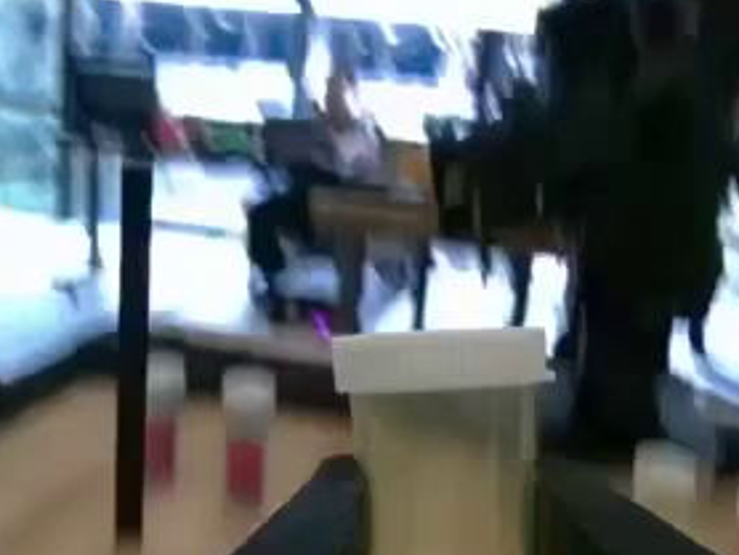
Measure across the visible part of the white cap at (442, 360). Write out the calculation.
Real span ≈ 2.4 cm
Endpoints: (334, 366), (543, 356)
Apparent span = √((543 - 334)² + (366 - 356)²) = 209 px
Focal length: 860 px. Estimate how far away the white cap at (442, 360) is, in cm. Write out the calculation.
Depth = focal length × real span / apparent span = 860 × 2.4 / 209 = 9.9 cm
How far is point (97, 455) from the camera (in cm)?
47.2
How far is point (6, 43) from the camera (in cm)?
349.8
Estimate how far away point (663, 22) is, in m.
0.367
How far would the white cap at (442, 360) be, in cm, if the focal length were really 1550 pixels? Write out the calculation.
Depth = focal length × real span / apparent span = 1550 × 2.4 / 209 = 17.8 cm
